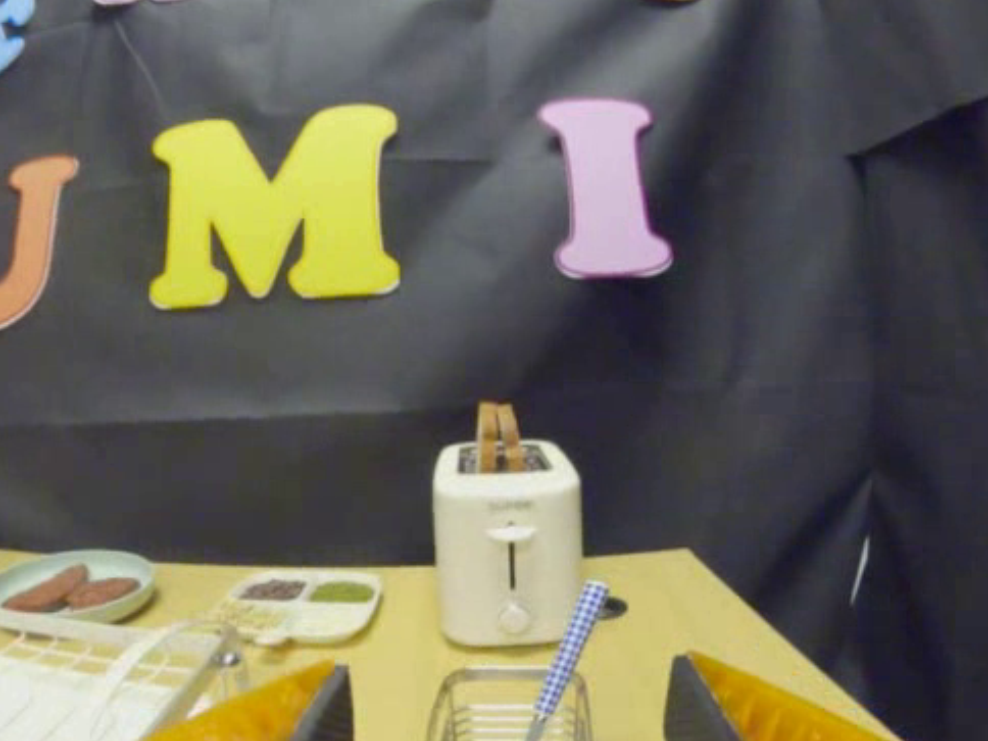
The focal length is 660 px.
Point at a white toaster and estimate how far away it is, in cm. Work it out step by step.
Position in the image: (503, 513)
Opposite edges: (436, 546), (581, 540)
Span in pixels = √((581 − 436)² + (546 − 540)²) = 145 px
Real span ≈ 11.4 cm
Distance = focal length × real span ÷ span in pixels = 660 × 11.4 ÷ 145 = 51.9 cm
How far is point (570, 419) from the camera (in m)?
0.85
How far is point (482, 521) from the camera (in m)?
0.50
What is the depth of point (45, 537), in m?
0.75
